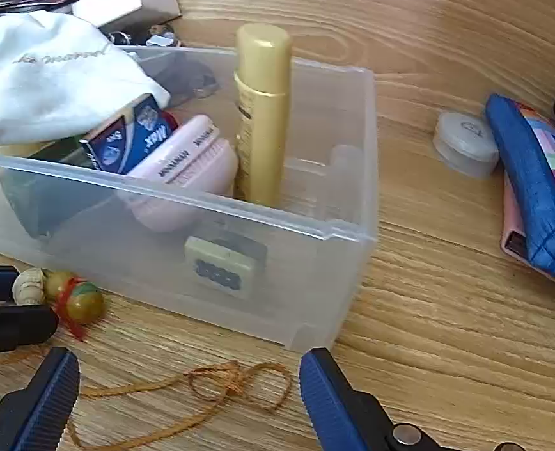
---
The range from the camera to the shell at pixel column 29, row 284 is 154mm.
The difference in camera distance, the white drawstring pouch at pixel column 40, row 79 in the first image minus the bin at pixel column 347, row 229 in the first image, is 40mm.
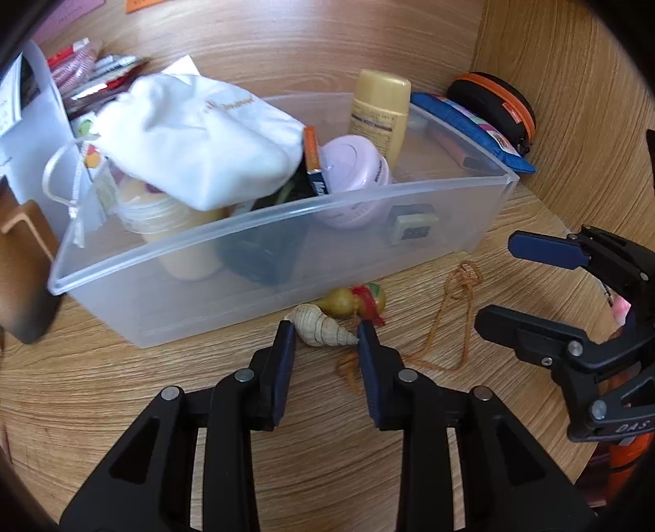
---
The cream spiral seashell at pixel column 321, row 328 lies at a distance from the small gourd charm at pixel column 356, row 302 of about 24mm.
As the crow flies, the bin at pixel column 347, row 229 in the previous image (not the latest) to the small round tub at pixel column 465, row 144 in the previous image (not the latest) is 240mm.
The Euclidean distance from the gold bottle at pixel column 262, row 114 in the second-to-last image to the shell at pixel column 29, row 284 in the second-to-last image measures 134mm.
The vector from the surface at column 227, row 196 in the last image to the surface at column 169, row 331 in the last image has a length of 82mm.
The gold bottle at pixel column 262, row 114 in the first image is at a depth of 175mm.
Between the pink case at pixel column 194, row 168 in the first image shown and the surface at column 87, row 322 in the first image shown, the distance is 84mm.
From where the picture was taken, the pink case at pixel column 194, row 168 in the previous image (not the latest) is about 172mm away.
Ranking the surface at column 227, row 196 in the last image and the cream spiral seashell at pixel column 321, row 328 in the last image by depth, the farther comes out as the cream spiral seashell at pixel column 321, row 328 in the last image.
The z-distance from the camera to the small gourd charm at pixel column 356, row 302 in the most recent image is 130mm.
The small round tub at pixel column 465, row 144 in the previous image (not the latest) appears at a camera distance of 299mm.
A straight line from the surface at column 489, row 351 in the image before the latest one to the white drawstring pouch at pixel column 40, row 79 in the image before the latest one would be 263mm long.
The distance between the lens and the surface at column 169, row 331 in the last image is 110mm.
